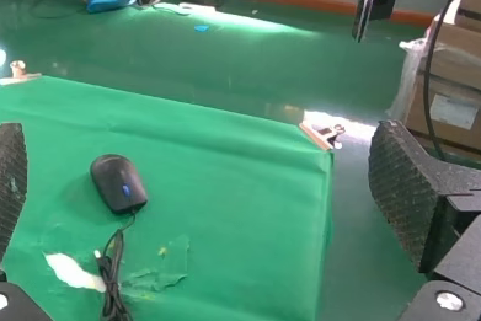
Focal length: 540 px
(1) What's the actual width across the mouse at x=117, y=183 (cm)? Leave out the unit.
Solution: 5.6
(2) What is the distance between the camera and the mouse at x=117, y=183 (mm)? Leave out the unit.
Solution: 689
